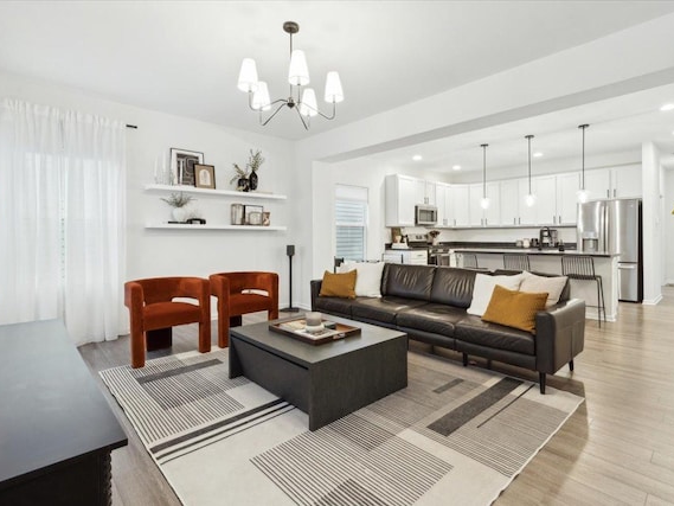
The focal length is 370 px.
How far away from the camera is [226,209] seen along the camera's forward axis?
5427 millimetres

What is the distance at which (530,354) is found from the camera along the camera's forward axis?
2743mm

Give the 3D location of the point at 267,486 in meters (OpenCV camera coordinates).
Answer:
(-0.33, 1.11, 1.77)

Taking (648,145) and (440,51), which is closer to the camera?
(440,51)

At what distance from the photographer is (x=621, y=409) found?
2457 millimetres

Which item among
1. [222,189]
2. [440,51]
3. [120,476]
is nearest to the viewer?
[120,476]

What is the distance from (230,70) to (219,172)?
6.42ft

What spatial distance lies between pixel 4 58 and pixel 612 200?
8575 millimetres

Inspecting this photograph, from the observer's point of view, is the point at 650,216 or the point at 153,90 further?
the point at 650,216

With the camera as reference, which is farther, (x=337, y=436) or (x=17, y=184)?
(x=17, y=184)

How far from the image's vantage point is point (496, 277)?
139 inches

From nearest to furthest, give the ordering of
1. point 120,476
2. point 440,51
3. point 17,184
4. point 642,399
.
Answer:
point 120,476, point 642,399, point 440,51, point 17,184

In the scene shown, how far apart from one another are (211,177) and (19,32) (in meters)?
2.38

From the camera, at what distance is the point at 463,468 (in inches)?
73.6

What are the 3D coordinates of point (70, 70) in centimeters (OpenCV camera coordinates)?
(-256, -176, 364)

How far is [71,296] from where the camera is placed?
4.06m

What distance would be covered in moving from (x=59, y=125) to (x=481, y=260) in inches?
241

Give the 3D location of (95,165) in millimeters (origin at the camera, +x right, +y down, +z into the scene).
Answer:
(-2664, -968, 4171)

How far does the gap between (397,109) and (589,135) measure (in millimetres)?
3443

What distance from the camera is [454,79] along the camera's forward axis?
366cm

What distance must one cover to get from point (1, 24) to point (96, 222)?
1895 millimetres

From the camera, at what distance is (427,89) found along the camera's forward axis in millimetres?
3894

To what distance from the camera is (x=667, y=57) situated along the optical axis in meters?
2.57
